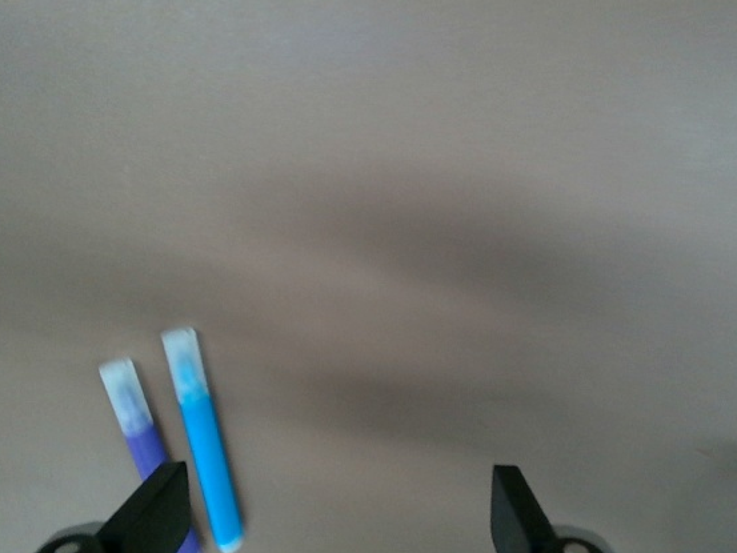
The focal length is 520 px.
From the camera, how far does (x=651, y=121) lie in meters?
0.22

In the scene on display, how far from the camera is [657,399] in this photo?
0.873 ft

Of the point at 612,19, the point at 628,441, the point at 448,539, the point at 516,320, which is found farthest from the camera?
the point at 448,539

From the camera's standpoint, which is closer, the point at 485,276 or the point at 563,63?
the point at 563,63

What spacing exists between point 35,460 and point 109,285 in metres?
0.12

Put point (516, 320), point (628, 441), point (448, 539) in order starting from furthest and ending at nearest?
point (448, 539)
point (628, 441)
point (516, 320)

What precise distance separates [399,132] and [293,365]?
0.407ft

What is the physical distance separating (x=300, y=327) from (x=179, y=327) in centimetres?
5.9

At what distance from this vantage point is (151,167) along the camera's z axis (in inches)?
9.03

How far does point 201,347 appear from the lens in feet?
0.84

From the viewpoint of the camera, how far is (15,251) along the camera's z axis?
242 mm

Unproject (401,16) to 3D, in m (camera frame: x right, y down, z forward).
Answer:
(0.014, -0.105, 0.210)

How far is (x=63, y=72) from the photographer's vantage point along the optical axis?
0.712ft

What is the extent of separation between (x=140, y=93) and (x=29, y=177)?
6.4 cm

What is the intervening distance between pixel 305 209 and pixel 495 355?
11.8cm

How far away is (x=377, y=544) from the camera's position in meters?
0.30

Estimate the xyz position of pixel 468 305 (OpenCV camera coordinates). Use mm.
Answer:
(49, 14, 250)

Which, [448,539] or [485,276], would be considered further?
[448,539]

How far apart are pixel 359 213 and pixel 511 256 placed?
0.07 meters

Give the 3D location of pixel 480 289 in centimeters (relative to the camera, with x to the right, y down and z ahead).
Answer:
(5.4, 0.6, 24.7)

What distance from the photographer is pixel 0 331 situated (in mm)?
254

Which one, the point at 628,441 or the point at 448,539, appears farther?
the point at 448,539

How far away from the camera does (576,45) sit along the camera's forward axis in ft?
0.70
